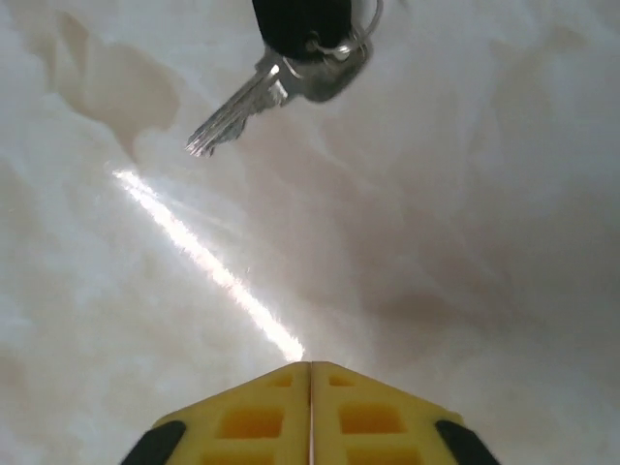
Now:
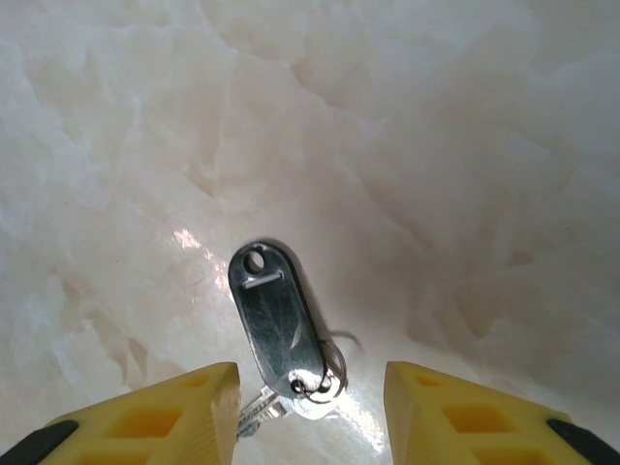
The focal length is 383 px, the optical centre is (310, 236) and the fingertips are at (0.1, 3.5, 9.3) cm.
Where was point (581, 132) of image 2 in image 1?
out of view
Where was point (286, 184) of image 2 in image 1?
out of view
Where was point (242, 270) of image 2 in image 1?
out of view
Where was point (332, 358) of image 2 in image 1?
[358, 18]
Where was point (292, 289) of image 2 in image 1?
out of view
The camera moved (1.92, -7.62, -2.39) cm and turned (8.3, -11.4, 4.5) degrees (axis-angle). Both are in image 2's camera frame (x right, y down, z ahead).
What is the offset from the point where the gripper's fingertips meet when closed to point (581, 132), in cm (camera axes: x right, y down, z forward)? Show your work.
Same point in image 1: out of view, so can't triangulate
Depth ≈ 8.4 cm
Right of the camera = (x - centre x) × depth / focal length = (581 - 310) × 8.4 / 383 = 5.9 cm
Down from the camera = (y - centre y) × depth / focal length = (132 - 236) × 8.4 / 383 = -2.3 cm
From the fingertips = (right, down, depth) - fingertips = (5.9, -2.3, 8.4) - (0.1, 3.5, 9.3) = (5.8, -5.8, -0.9) cm
If I closed now, would that point be between the fingertips? no
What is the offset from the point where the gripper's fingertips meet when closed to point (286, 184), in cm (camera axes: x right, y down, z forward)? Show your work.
Same point in image 1: out of view, so can't triangulate
Depth ≈ 11.0 cm
Right of the camera = (x - centre x) × depth / focal length = (286 - 310) × 11.0 / 383 = -0.7 cm
Down from the camera = (y - centre y) × depth / focal length = (184 - 236) × 11.0 / 383 = -1.5 cm
From the fingertips = (right, down, depth) - fingertips = (-0.7, -1.5, 11.0) - (0.1, 3.5, 9.3) = (-0.8, -5.0, 1.7) cm
If I closed now, would that point be between the fingertips? no
